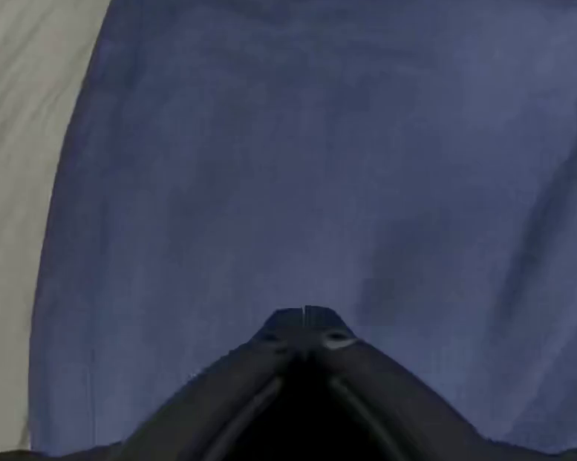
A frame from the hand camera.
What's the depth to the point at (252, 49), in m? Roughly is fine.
0.19
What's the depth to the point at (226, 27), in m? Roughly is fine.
0.19
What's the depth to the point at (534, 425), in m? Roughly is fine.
0.15
